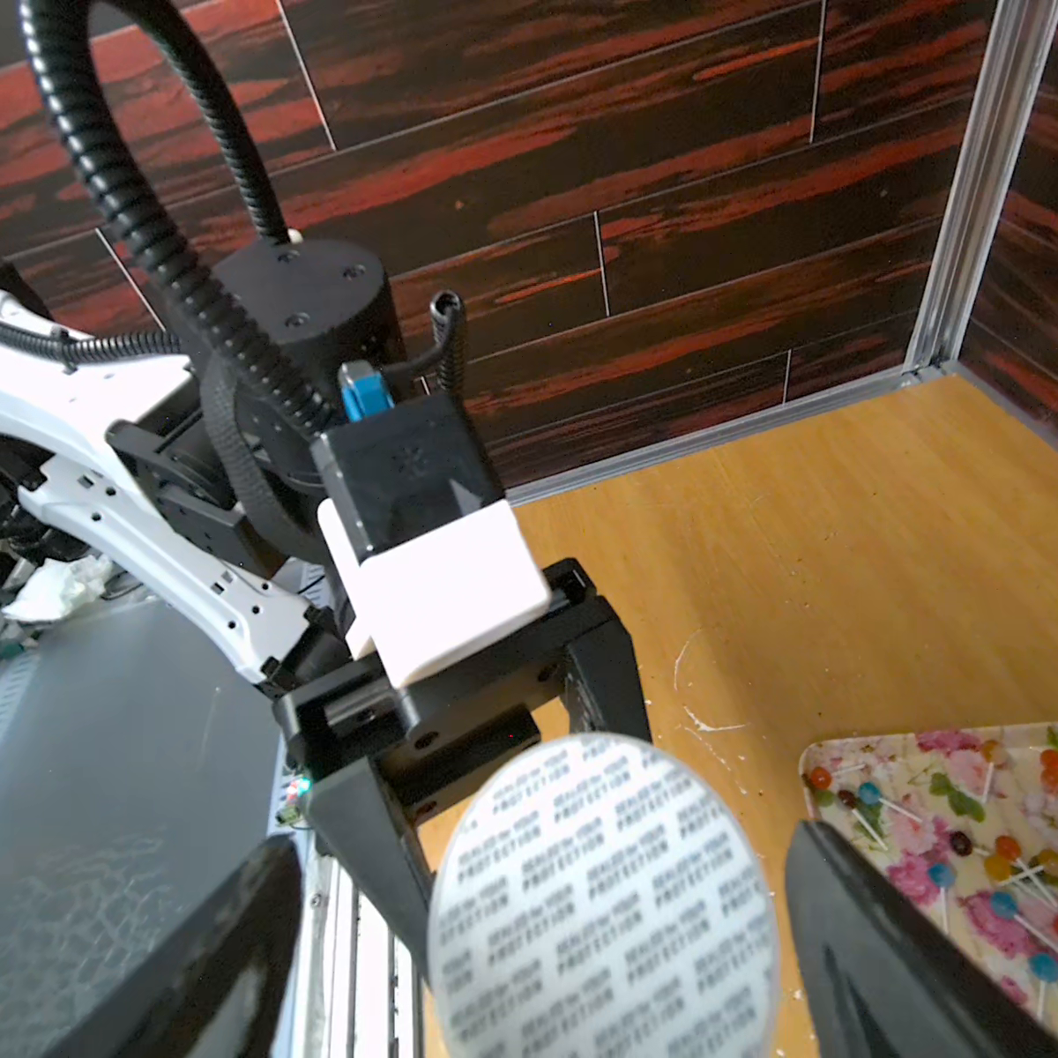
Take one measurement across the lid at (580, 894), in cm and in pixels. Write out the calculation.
Physical span ≈ 5.3 cm
Edge pixels: (432, 894), (771, 894)
Apparent span = 771 − 432 = 339 px
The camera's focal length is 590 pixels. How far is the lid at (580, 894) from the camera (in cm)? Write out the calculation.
Depth = focal length × physical span / apparent span = 590 × 5.3 / 339 = 9.2 cm
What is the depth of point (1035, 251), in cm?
62.0
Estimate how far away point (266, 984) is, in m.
0.086
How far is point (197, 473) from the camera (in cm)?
27.9
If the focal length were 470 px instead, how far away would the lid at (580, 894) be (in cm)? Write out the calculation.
Depth = focal length × physical span / apparent span = 470 × 5.3 / 339 = 7.3 cm
